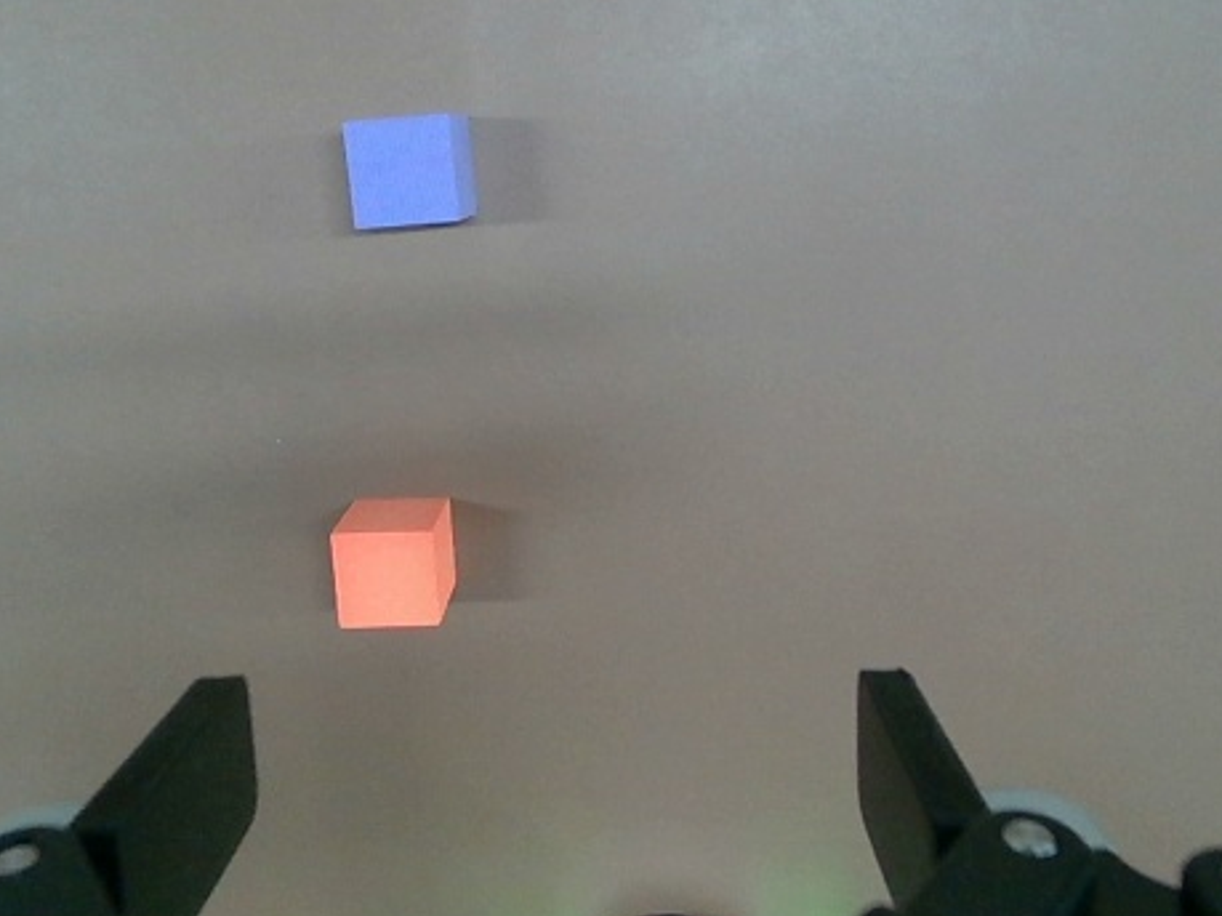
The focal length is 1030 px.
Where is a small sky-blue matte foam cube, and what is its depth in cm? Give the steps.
Location: (408, 163)
Opposite edges: (406, 115), (414, 224)
Size in pixels = sqrt((414 - 406)**2 + (224 - 115)**2) = 109 px
Real size ~ 6.0 cm
Depth = focal length * real size / size in pixels = 1030 * 6.0 / 109 = 56.7 cm
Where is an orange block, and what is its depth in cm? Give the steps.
Location: (395, 565)
Opposite edges: (392, 499), (392, 627)
Size in pixels = 627 - 499 = 128 px
Real size ~ 7.9 cm
Depth = focal length * real size / size in pixels = 1030 * 7.9 / 128 = 63.6 cm
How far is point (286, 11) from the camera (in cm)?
61.2
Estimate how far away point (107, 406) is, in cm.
66.0
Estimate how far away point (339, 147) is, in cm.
62.6
